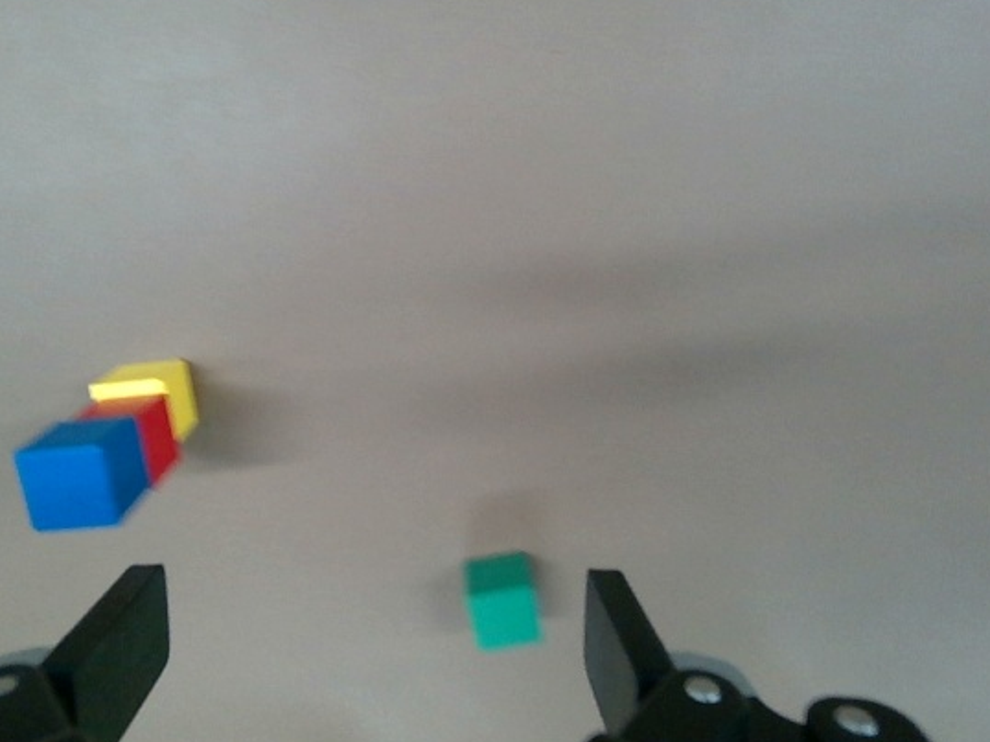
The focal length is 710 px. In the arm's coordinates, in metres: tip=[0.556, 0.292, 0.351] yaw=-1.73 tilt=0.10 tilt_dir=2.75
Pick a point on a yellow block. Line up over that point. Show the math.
Yellow block: at (162, 376)
Going straight down, the gripper lands at: (423, 304)
Gap right in the image ~ -0.178 m
Gap up in the image ~ -0.041 m
Image right, in the arm's axes = (cos(yaw), sin(yaw)) = (cos(-1.73), sin(-1.73)) = (-0.159, -0.987)
Image up, in the arm's axes = (-sin(yaw), cos(yaw)) = (0.987, -0.159)
Move = gap right * image right + gap up * image up = -0.178 * (-0.159, -0.987) + (-0.041) * (0.987, -0.159) = (-0.012, 0.182) m
Goal = tip + move = (0.556, 0.292) + (-0.012, 0.182) = (0.544, 0.474) m
Distance to move = sqrt((-0.012)**2 + 0.182**2) = 0.182 m
Lined up before moving (within 0.02 m)? 0.182 >= 0.02, so no
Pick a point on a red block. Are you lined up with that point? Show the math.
Red block: at (159, 446)
Going straight down, the gripper lands at: (423, 304)
Gap right in the image ~ -0.170 m
Gap up in the image ~ -0.077 m
Image right, in the arm's axes = (cos(yaw), sin(yaw)) = (cos(-1.73), sin(-1.73)) = (-0.159, -0.987)
Image up, in the arm's axes = (-sin(yaw), cos(yaw)) = (0.987, -0.159)
Move = gap right * image right + gap up * image up = -0.170 * (-0.159, -0.987) + (-0.077) * (0.987, -0.159) = (-0.049, 0.180) m
Goal = tip + move = (0.556, 0.292) + (-0.049, 0.180) = (0.507, 0.472) m
Distance to move = sqrt((-0.049)**2 + 0.180**2) = 0.187 m
Lined up (within 0.02 m)? 0.187 >= 0.02, so no
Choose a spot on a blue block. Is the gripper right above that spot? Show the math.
Blue block: at (81, 474)
Going straight down, the gripper lands at: (423, 304)
Gap right in the image ~ -0.185 m
Gap up in the image ~ -0.065 m
Image right, in the arm's axes = (cos(yaw), sin(yaw)) = (cos(-1.73), sin(-1.73)) = (-0.159, -0.987)
Image up, in the arm's axes = (-sin(yaw), cos(yaw)) = (0.987, -0.159)
Move = gap right * image right + gap up * image up = -0.185 * (-0.159, -0.987) + (-0.065) * (0.987, -0.159) = (-0.035, 0.193) m
Goal = tip + move = (0.556, 0.292) + (-0.035, 0.193) = (0.521, 0.485) m
Distance to move = sqrt((-0.035)**2 + 0.193**2) = 0.196 m
Lined up (within 0.02 m)? 0.196 >= 0.02, so no
